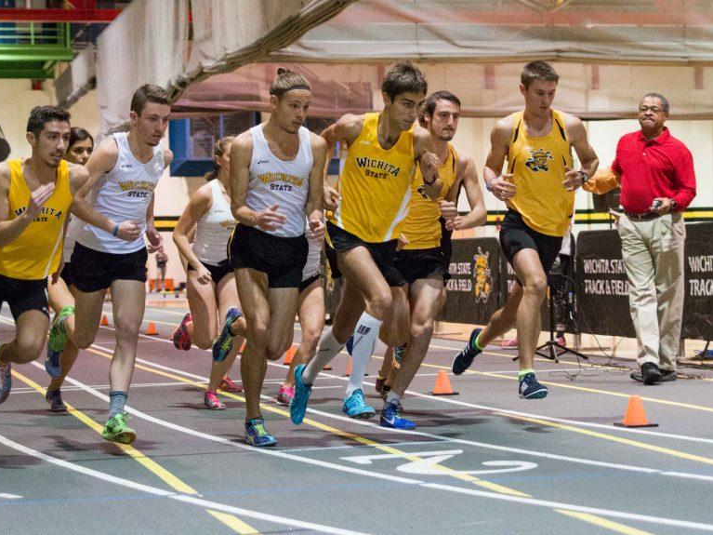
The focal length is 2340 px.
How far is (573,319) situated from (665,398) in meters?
8.62

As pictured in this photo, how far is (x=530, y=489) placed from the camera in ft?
35.0

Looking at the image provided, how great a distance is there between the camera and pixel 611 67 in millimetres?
37293

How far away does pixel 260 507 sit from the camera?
10067mm

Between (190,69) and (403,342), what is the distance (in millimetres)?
16849

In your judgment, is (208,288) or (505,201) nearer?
(505,201)

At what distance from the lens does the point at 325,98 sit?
37.9 meters

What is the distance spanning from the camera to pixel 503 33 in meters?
31.1

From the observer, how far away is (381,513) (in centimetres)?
978

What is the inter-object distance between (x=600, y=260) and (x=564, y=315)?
919 mm

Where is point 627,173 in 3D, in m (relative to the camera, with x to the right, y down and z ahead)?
(2.40, -0.83, 20.73)

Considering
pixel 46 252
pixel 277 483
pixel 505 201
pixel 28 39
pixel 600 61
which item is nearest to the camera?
pixel 277 483

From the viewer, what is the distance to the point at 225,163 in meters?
18.3

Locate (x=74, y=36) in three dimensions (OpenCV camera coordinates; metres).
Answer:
(-8.54, -6.99, 70.98)

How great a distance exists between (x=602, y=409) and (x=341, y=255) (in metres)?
3.02

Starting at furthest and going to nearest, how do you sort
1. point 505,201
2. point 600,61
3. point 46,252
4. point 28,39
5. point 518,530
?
point 28,39
point 600,61
point 505,201
point 46,252
point 518,530

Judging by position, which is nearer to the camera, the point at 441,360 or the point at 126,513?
the point at 126,513

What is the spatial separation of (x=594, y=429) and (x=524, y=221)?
5.92ft

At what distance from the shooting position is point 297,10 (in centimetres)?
2417

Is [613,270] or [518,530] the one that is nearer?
[518,530]

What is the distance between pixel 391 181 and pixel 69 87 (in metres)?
51.6

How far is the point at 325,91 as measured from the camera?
37.8 metres

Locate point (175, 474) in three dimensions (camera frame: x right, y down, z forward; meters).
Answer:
(-0.92, 1.04, 11.84)
